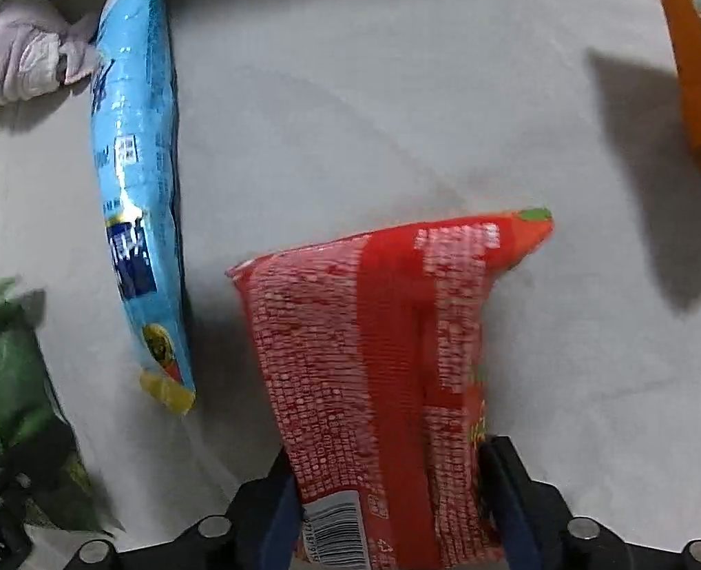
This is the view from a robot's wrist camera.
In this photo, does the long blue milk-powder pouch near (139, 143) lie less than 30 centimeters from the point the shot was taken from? yes
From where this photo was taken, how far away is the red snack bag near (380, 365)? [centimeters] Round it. approximately 9 centimeters
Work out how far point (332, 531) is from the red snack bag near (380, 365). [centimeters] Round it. approximately 5 centimeters
